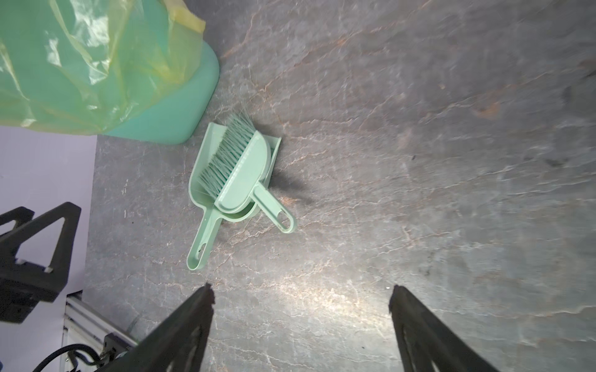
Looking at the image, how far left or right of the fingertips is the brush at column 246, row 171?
76 millimetres left, roughly.
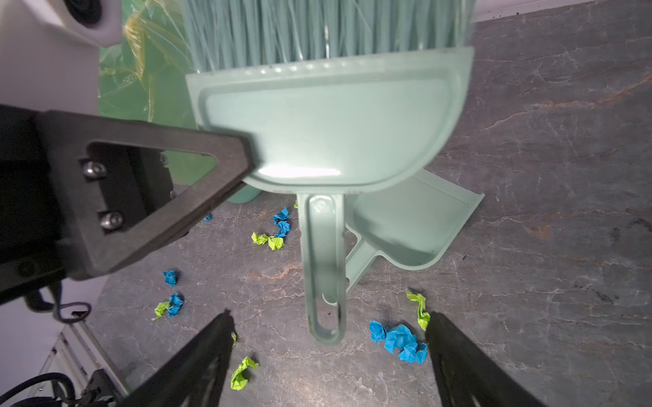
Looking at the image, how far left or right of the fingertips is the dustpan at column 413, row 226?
110 millimetres right, roughly.
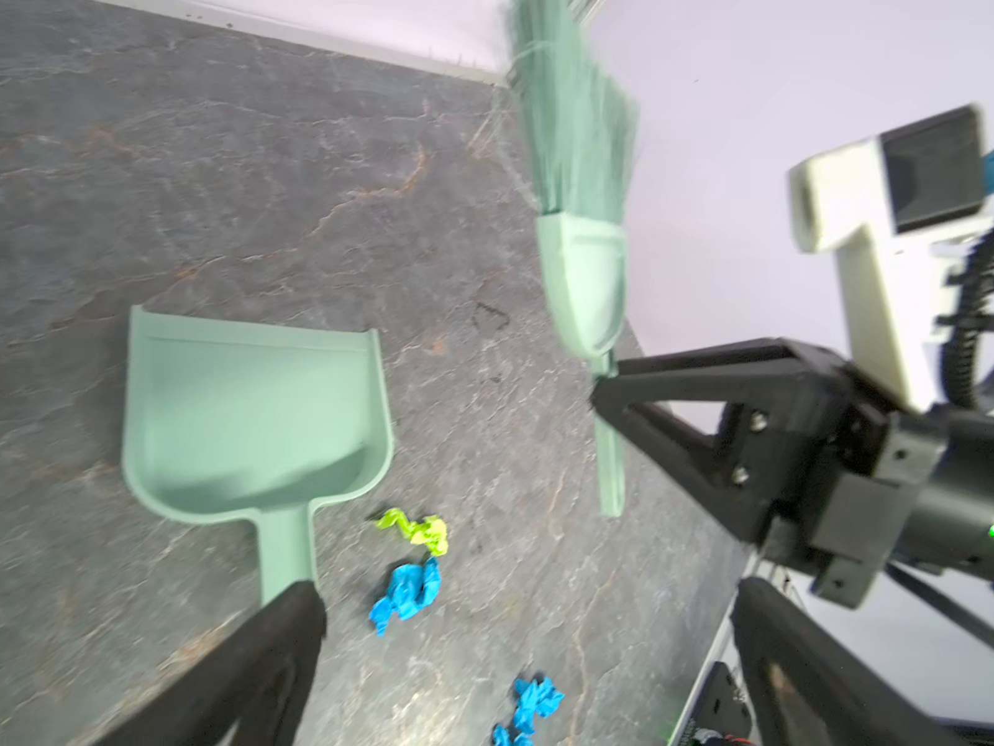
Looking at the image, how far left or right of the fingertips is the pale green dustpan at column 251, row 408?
172 millimetres left, roughly.
